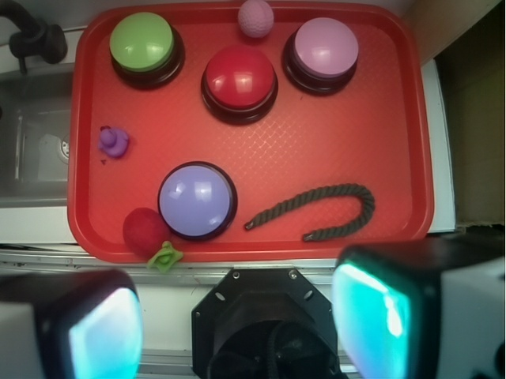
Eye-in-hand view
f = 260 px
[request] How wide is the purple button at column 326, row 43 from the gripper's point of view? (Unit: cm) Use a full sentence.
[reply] The true width of the purple button at column 326, row 43 is 7.0 cm.
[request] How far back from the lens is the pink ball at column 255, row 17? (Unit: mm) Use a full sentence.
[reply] In this image, the depth of the pink ball at column 255, row 17 is roughly 281 mm.
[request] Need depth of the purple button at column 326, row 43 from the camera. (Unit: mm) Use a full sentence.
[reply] Relative to the camera, the purple button at column 326, row 43 sits at a depth of 277 mm.
